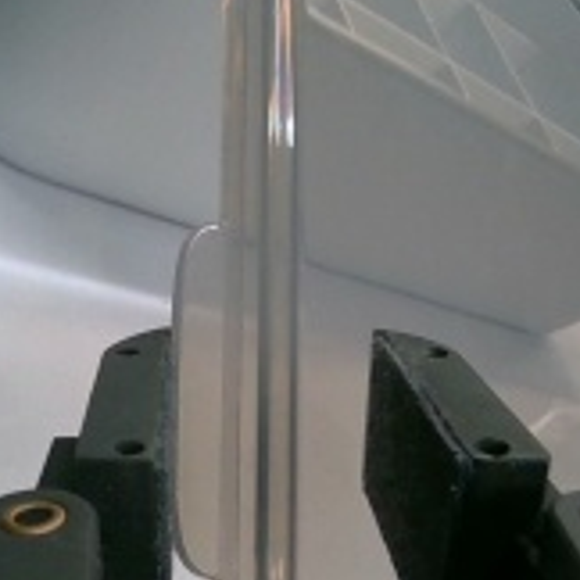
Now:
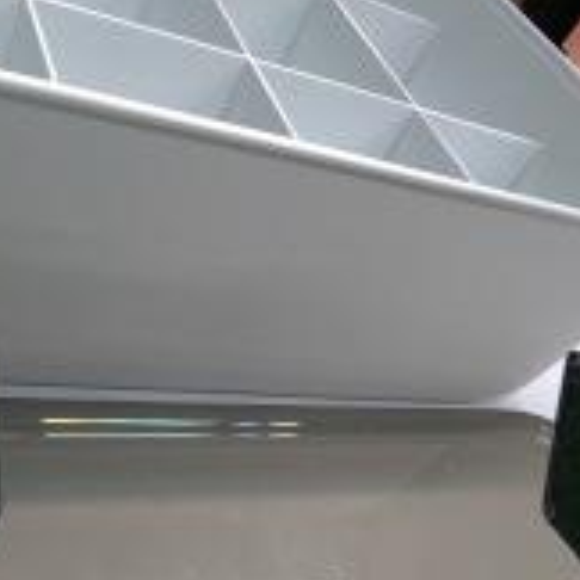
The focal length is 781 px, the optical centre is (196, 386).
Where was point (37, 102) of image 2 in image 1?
[427, 90]
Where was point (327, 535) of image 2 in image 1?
hidden
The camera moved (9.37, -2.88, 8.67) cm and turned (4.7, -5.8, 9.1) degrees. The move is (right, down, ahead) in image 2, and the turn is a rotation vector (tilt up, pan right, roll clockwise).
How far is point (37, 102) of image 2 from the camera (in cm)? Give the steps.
Same point in image 1: (427, 90)
Lens distortion: small
Without the rotation = (427, 90) rotated by (-4.7, 5.8, -9.1) degrees = (462, 114)
Shift in x = 462 - 37 = 425 px
Pixels from centre = 462 - 196 = 266 px
Depth = (focal length · move right - pixels from centre · move ahead) / shift = (781 · 9.37 - 266 · 8.67) / 425 = (7317.97 - 2306.22) / 425 = 5011.75 / 425 = 11.8 cm
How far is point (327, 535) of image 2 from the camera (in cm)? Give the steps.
Same point in image 1: hidden, so can't triangulate
Depth by eye ≈ 18.7 cm
